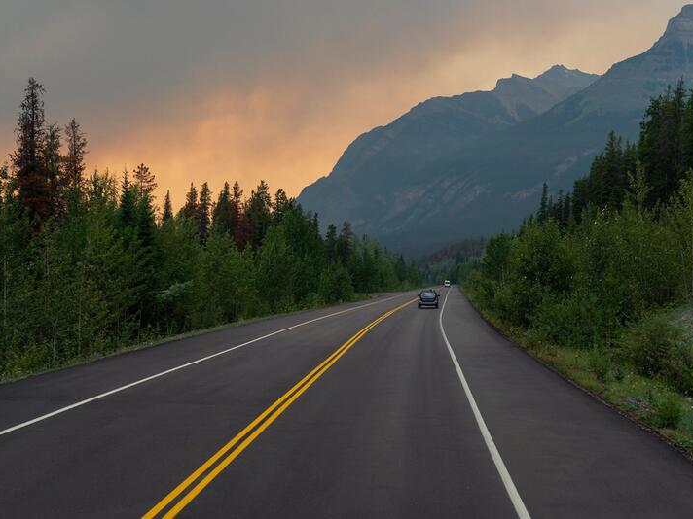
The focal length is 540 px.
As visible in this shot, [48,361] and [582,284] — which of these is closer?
[48,361]

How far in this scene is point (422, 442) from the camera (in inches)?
346

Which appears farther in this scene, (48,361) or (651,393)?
(48,361)

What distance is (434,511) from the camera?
19.7 ft

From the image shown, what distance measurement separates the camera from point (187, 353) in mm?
19412

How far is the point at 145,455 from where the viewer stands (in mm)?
7706

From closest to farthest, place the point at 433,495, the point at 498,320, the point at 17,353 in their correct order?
the point at 433,495 → the point at 17,353 → the point at 498,320

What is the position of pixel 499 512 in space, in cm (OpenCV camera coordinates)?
(170, 282, 607)

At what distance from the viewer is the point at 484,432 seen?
947 centimetres

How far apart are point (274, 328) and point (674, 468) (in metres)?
23.6

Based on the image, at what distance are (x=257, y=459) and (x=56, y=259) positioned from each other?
21.0 m

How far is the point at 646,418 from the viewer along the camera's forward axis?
1089 centimetres

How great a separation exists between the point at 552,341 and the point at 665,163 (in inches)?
2566

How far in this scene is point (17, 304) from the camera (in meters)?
21.1

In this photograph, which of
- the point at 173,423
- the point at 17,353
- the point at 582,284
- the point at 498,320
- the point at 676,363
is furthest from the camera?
the point at 498,320

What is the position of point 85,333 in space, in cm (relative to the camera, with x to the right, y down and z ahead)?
(-1161, 331, 2326)

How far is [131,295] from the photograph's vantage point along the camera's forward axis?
35.6m

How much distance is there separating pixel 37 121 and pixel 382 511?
46.9 m

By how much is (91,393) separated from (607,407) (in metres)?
11.5

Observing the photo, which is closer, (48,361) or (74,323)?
(48,361)

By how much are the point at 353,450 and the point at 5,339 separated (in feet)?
56.8

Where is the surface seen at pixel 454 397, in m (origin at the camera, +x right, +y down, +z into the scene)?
(2.48, 3.20, 12.60)

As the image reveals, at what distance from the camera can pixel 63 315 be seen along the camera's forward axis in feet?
72.1
